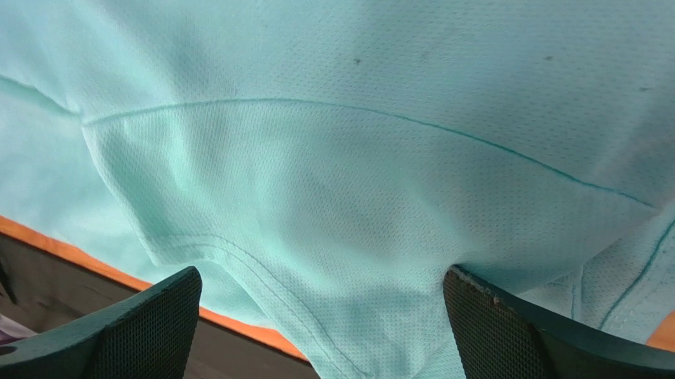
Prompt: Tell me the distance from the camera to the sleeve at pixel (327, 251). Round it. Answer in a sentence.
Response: In camera coordinates, the sleeve at pixel (327, 251) has a depth of 6 inches.

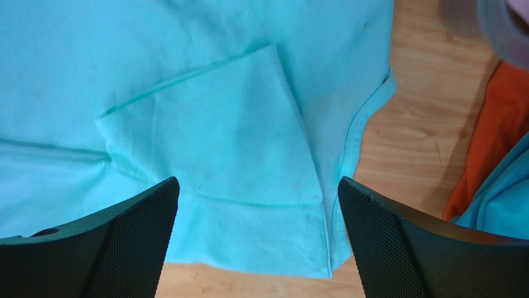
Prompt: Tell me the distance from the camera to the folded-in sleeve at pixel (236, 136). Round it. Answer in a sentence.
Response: In camera coordinates, the folded-in sleeve at pixel (236, 136) has a depth of 9 inches.

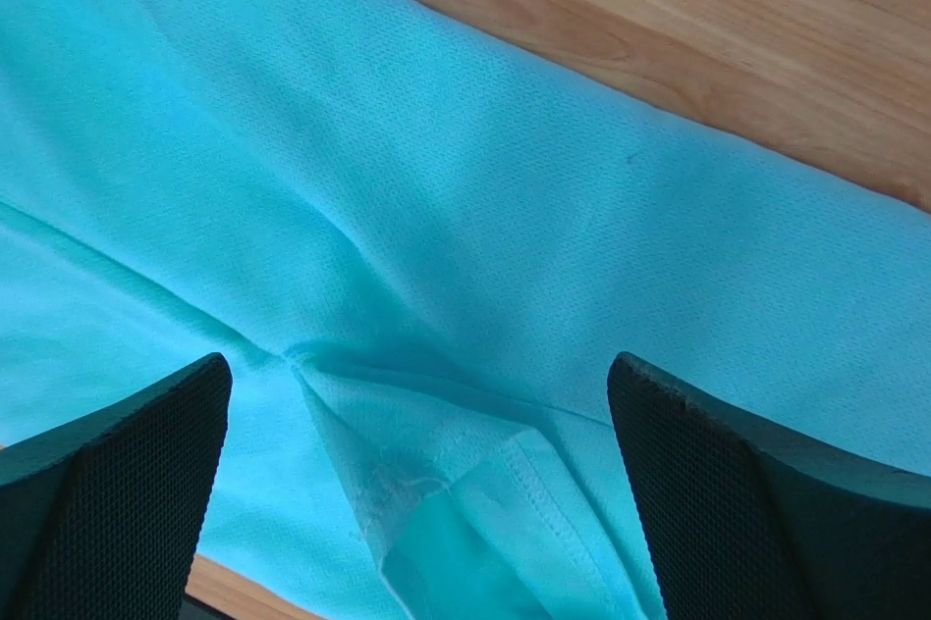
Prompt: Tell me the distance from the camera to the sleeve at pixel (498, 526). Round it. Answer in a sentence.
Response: In camera coordinates, the sleeve at pixel (498, 526) has a depth of 9 inches.

